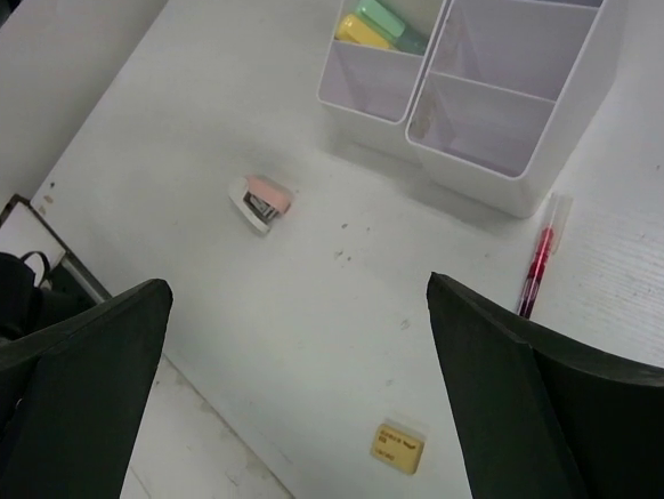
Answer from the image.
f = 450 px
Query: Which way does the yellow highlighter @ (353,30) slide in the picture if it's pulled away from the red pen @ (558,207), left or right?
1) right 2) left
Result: 2
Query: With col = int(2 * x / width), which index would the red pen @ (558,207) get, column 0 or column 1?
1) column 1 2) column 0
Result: 1
